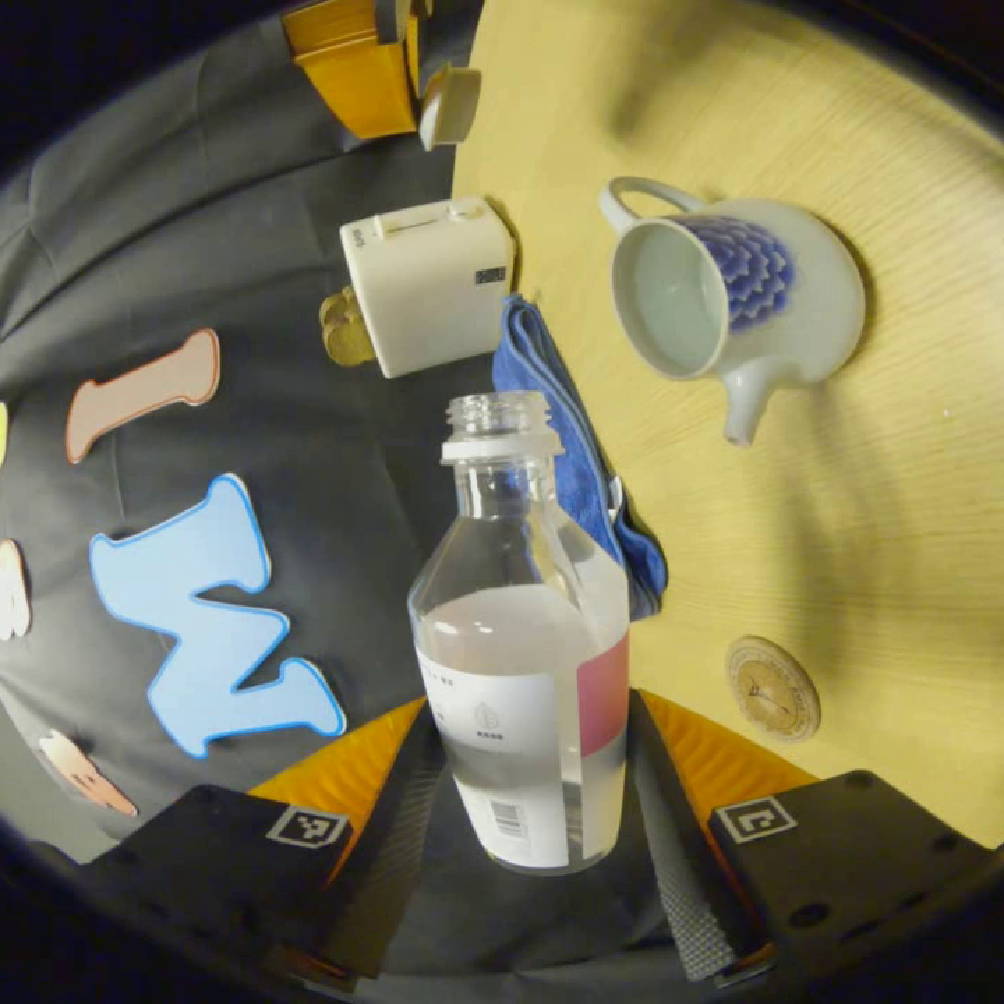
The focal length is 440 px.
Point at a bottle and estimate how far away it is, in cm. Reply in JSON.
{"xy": [516, 597], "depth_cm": 9.3}
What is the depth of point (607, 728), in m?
0.098
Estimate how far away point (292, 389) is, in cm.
49.9
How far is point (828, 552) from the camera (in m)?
0.166
